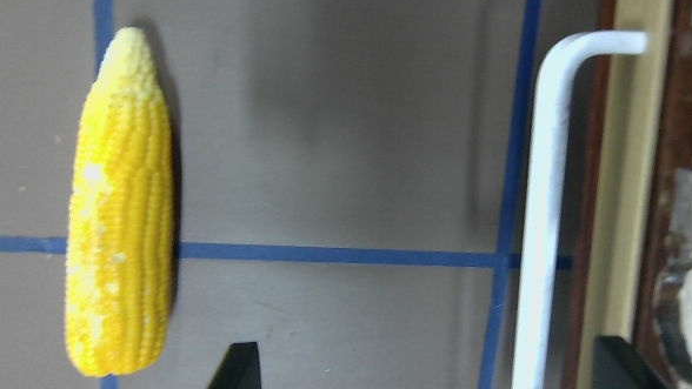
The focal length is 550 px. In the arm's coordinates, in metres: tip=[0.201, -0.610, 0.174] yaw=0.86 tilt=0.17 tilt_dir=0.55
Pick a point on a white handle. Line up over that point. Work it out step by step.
White handle: pixel (547, 226)
Going straight down, the gripper lands at: (353, 202)
Gap right in the image ≈ 0.054 m
Gap up in the image ≈ 0.025 m (measured in the arm's xy plane; from this camera angle, the point appears below the landing spot)
Image right, in the arm's axes = (cos(yaw), sin(yaw)) = (cos(0.86), sin(0.86)) = (0.652, 0.758)
Image up, in the arm's axes = (-sin(yaw), cos(yaw)) = (-0.758, 0.652)
Move = gap right · image right + gap up · image up = 0.054 · (0.652, 0.758) + 0.025 · (-0.758, 0.652) = (0.016, 0.057) m
Goal = tip + move = (0.201, -0.610) + (0.016, 0.057) = (0.217, -0.553) m
Distance to move = √(0.016² + 0.057²) = 0.059 m
Lined up to begin with (within 0.02 m)? 0.059 ≥ 0.02, so no
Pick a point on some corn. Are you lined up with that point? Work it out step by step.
Corn: pixel (117, 226)
Going straight down, the gripper lands at: (353, 202)
Gap right in the image ≈ -0.124 m
Gap up in the image ≈ 0.006 m (measured in the arm's xy plane; from this camera angle, the point appears below the landing spot)
Image right, in the arm's axes = (cos(yaw), sin(yaw)) = (cos(0.86), sin(0.86)) = (0.652, 0.758)
Image up, in the arm's axes = (-sin(yaw), cos(yaw)) = (-0.758, 0.652)
Move = gap right · image right + gap up · image up = -0.124 · (0.652, 0.758) + 0.006 · (-0.758, 0.652) = (-0.085, -0.090) m
Goal = tip + move = (0.201, -0.610) + (-0.085, -0.090) = (0.116, -0.700) m
Distance to move = √((-0.085)² + (-0.090)²) = 0.124 m
Lined up (within 0.02 m)? 0.124 ≥ 0.02, so no
